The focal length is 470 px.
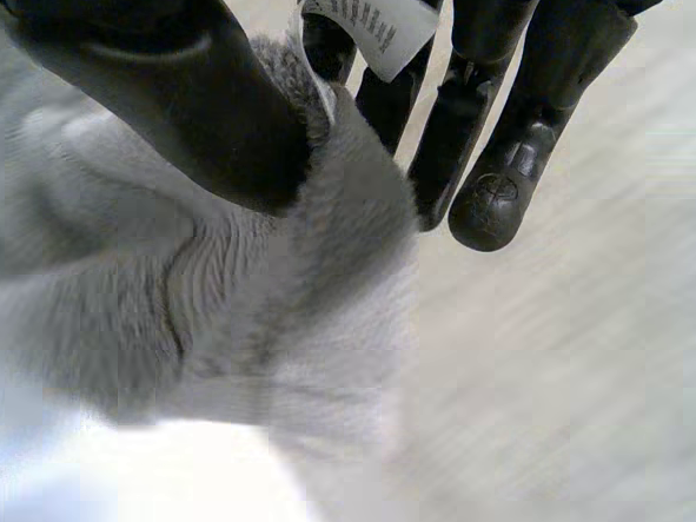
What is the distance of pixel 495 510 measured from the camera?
514 millimetres

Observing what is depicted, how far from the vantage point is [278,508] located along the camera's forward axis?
543mm

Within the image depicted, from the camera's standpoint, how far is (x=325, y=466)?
566 millimetres

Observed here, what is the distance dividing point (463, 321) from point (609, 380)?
0.525 feet

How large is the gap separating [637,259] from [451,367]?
0.228 m

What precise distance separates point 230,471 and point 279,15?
0.573 m

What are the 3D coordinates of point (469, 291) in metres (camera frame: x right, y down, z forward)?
(0.138, 0.035, 0.533)

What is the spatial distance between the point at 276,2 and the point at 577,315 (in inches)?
21.44

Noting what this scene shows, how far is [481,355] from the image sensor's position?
1.727 ft

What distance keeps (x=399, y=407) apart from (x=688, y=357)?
0.996ft

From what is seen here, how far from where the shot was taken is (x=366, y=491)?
55.2 cm

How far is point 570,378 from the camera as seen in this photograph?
1.647ft

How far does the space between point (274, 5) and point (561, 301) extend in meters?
0.522

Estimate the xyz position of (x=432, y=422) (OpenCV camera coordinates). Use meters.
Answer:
(0.097, 0.185, 0.536)

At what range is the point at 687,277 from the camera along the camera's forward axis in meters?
0.481

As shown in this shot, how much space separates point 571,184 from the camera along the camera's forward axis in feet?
1.684

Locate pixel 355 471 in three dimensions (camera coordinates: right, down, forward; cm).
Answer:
(0.8, 25.1, 55.6)

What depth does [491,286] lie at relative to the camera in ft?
1.732
